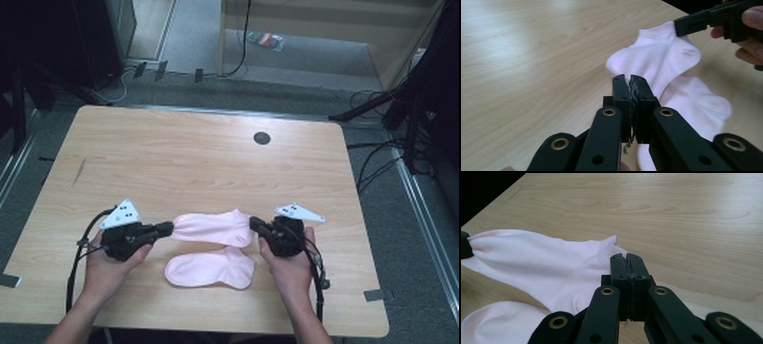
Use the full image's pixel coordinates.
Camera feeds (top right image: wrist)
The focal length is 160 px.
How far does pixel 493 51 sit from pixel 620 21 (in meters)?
0.243

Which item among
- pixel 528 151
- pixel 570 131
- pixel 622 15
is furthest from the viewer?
pixel 622 15

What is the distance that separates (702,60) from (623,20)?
186mm

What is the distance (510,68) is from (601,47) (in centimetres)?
13.6

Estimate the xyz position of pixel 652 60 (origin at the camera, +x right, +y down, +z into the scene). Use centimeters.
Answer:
(4.3, -2.6, 16.8)

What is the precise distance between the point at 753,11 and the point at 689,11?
1.358 feet

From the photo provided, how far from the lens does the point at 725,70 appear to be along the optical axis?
0.985 feet

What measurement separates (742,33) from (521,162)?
28.3 centimetres

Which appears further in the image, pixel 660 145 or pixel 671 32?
pixel 671 32

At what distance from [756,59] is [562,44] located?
0.924 feet

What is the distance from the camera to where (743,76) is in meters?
0.302

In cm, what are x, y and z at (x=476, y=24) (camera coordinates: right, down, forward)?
(-20.5, -9.3, 23.6)

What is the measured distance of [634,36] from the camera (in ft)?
1.023

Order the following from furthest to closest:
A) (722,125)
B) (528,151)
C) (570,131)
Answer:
(722,125) → (570,131) → (528,151)

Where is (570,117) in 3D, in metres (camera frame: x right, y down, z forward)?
(-0.045, 0.034, 0.169)

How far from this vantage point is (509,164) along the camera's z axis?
129mm

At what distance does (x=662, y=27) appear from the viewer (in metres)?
0.219

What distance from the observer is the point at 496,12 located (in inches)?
10.46

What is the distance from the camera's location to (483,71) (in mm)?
184

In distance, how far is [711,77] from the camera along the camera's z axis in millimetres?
275

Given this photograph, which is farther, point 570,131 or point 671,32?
point 671,32

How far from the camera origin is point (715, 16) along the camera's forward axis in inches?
7.67

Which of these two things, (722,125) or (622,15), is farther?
(622,15)
